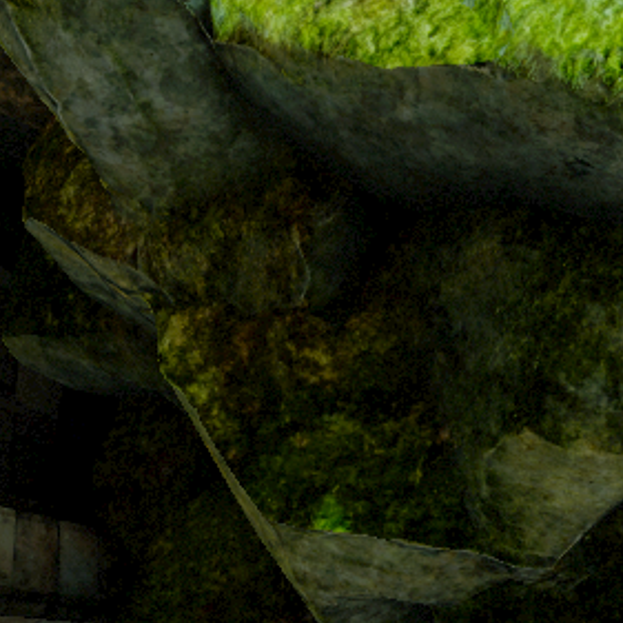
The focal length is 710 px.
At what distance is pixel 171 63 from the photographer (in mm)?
2868

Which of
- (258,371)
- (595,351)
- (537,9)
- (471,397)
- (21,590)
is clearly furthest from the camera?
(21,590)

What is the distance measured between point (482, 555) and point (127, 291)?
225 centimetres

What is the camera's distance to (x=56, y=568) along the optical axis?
4.67 meters

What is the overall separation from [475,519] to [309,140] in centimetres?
168

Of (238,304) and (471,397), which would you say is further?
(238,304)

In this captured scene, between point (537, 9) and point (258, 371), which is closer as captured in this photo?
point (537, 9)

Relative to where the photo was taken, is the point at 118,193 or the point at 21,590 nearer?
the point at 118,193

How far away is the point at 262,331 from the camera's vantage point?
11.0 feet

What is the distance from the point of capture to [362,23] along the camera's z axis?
2.32 m

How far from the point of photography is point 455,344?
9.61 ft

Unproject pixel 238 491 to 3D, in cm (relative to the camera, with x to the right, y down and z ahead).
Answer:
(-37, 89, 355)

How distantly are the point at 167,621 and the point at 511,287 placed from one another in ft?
10.9

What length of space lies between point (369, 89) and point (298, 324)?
1.26 metres

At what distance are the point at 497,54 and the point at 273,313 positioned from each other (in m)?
1.67

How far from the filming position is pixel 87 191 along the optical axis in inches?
151

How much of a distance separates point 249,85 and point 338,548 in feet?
6.51

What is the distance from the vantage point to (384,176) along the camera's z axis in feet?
9.33

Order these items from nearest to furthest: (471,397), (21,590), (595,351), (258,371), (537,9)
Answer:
1. (537,9)
2. (595,351)
3. (471,397)
4. (258,371)
5. (21,590)

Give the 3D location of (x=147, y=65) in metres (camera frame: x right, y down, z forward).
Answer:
(-0.68, -1.02, 2.87)

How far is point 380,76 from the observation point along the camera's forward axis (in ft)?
7.49

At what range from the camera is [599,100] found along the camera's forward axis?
1889 millimetres

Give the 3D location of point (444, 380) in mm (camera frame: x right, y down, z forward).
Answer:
(550, 283, 3005)
